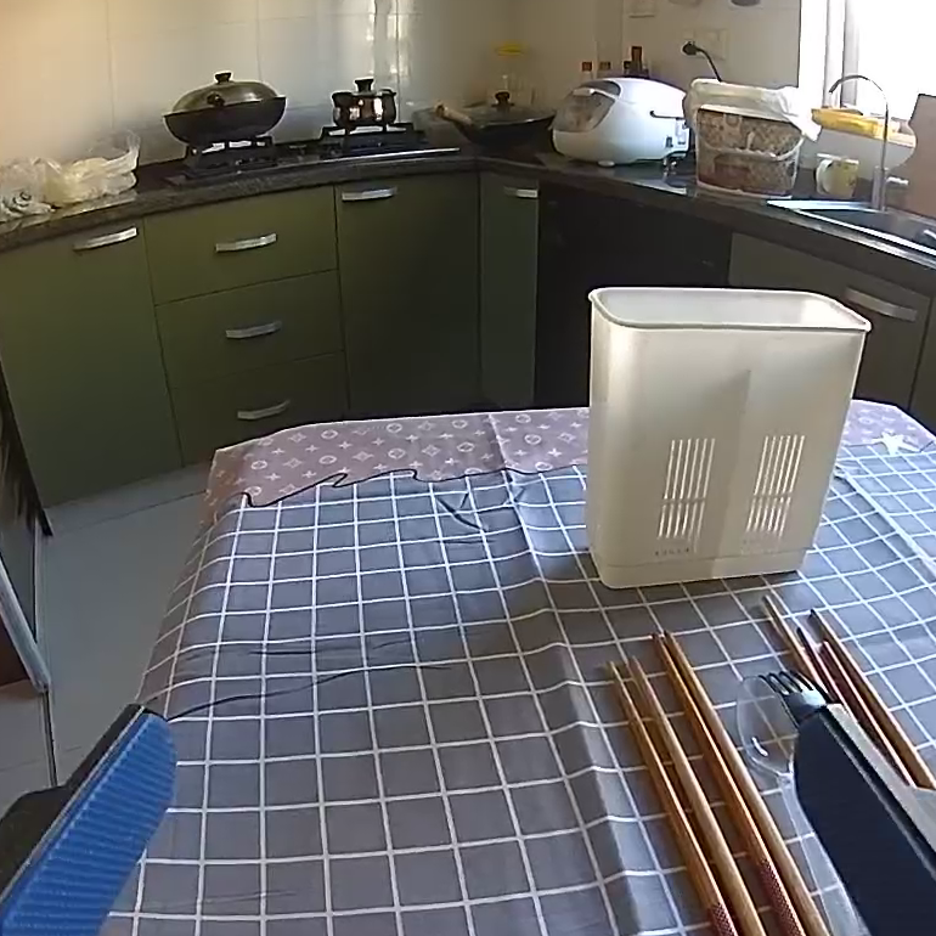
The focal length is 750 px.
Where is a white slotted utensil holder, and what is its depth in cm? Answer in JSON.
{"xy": [725, 437], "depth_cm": 36.9}
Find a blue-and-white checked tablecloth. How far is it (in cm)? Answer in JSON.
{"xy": [366, 864], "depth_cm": 27.0}
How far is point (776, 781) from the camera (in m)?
0.30
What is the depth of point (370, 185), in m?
1.72
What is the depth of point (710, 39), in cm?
164.5
